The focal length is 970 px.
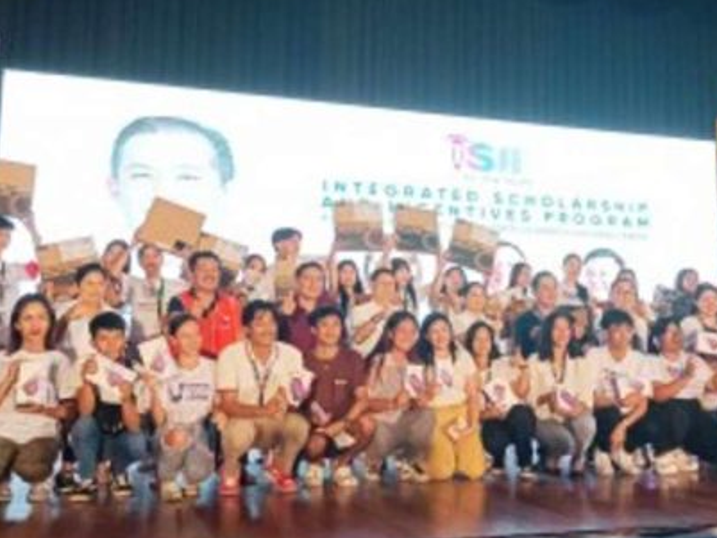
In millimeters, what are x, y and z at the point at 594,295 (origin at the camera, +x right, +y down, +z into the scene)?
(1379, 158, 5608)

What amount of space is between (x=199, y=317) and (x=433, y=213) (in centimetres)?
104

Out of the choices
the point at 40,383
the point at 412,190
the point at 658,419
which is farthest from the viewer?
the point at 412,190

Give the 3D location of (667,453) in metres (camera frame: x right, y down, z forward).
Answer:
(1.21, 0.72, 3.74)

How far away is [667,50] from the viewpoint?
21.0 ft

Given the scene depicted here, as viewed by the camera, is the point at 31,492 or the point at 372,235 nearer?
the point at 31,492

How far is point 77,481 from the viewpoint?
327 cm

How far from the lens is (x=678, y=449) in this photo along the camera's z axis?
3.77 metres

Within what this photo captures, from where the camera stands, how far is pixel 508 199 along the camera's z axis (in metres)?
5.64

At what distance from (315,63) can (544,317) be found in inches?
90.7

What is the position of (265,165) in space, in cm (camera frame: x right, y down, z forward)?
(-49, -56, 527)

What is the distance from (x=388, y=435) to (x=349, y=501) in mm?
539

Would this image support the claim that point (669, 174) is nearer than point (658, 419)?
No

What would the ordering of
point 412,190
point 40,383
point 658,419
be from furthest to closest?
1. point 412,190
2. point 658,419
3. point 40,383

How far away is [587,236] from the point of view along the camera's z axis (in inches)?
226

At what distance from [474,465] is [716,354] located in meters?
1.14

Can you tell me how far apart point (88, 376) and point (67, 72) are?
94.8 inches

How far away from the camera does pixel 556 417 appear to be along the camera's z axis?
376cm

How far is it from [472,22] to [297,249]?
2.51 m

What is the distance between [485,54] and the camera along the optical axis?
5.98 m

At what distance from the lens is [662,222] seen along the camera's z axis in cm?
594

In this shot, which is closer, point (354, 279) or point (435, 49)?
point (354, 279)

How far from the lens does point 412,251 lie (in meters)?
4.03
